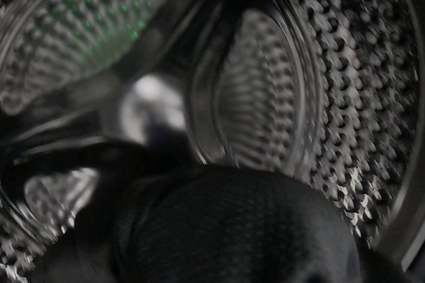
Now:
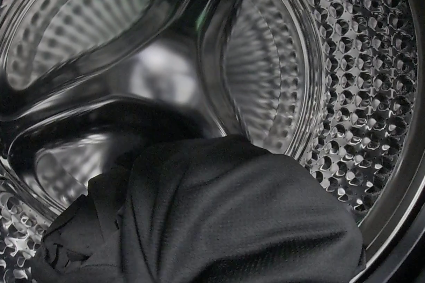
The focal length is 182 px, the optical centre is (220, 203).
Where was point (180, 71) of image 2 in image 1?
[171, 104]
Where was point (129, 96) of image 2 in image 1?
[118, 133]
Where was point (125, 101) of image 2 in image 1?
[114, 138]
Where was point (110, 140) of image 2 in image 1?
[99, 175]
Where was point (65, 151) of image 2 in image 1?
[56, 180]
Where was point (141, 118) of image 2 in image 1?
[130, 156]
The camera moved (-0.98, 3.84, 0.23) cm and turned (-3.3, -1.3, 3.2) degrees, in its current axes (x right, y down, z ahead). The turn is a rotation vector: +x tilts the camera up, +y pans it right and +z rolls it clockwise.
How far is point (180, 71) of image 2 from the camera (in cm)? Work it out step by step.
Same point in image 1: (171, 104)
Lens distortion: too large to triangulate
Depth by eye ≈ 17.3 cm
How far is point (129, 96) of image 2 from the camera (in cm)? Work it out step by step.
Same point in image 1: (118, 133)
Lens distortion: too large to triangulate
Depth by eye ≈ 17.0 cm
